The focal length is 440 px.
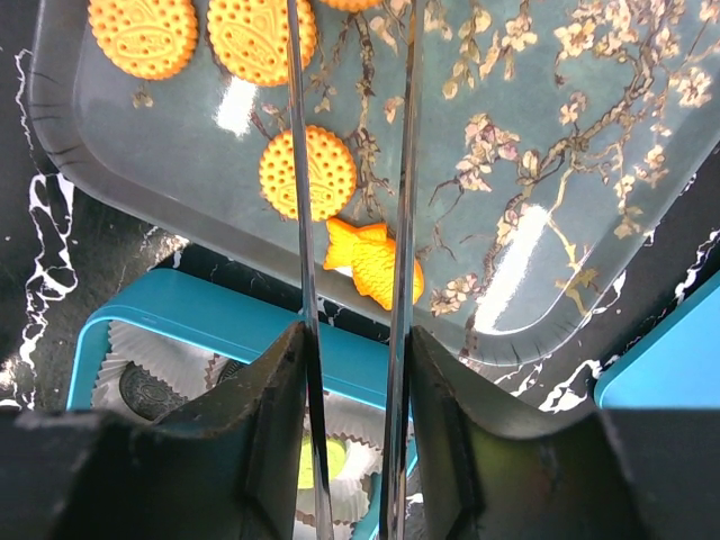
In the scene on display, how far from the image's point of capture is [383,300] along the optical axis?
0.24 m

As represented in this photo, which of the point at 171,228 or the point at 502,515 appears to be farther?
the point at 171,228

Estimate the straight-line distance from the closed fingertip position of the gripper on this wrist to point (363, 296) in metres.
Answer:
0.10

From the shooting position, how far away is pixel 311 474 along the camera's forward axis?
28.9 cm

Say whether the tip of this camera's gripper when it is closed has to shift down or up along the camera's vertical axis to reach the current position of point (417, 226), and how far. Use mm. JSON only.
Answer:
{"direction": "up", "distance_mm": 45}

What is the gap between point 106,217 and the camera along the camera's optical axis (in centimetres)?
24.7

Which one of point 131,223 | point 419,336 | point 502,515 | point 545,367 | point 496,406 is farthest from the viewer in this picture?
point 545,367

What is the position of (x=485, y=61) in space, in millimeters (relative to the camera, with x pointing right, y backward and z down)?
(57, -208, -101)

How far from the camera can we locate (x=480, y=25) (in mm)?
202

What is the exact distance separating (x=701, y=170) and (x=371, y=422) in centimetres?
23.5

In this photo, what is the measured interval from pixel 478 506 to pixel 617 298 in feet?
0.79

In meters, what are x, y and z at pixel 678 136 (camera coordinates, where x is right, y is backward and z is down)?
(0.159, -0.220, -0.070)

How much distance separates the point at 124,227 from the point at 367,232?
140 mm

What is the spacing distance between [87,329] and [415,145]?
183mm

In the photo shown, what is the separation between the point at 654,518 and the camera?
30 mm

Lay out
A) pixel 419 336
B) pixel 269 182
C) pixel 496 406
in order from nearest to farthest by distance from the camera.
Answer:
pixel 496 406
pixel 419 336
pixel 269 182

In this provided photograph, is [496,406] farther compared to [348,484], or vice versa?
[348,484]

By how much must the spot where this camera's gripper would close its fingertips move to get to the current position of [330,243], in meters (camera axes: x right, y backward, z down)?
(-0.016, -0.086, -0.036)

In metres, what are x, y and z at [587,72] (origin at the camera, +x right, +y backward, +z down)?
(0.107, -0.209, -0.097)

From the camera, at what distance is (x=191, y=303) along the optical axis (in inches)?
9.16

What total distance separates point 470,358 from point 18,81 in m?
0.28

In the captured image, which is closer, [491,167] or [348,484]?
[491,167]

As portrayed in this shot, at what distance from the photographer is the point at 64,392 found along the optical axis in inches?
11.53

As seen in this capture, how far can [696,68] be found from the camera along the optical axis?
209 mm

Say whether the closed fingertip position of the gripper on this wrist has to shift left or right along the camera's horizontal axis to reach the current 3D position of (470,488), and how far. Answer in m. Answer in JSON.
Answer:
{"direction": "right", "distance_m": 0.017}

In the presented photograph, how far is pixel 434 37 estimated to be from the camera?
0.670ft

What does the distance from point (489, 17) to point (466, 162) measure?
0.07 meters
